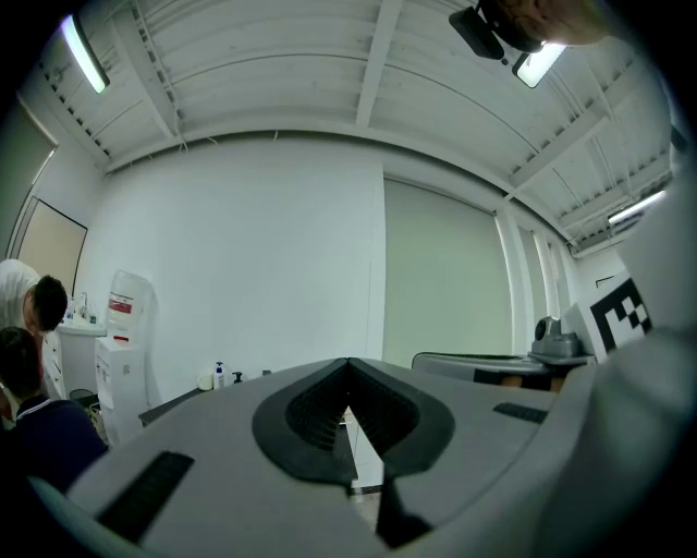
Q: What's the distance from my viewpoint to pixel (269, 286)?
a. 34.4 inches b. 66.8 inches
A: a. 34.4 inches
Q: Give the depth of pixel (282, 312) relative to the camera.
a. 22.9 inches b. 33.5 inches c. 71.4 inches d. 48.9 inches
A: b. 33.5 inches
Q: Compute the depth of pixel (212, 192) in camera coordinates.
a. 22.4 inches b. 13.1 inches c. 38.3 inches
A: c. 38.3 inches
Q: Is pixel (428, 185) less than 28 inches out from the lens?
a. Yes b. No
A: b. No
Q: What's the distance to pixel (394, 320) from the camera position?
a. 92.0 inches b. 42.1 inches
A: b. 42.1 inches
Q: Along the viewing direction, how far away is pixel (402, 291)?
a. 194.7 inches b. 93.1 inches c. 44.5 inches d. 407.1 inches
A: c. 44.5 inches
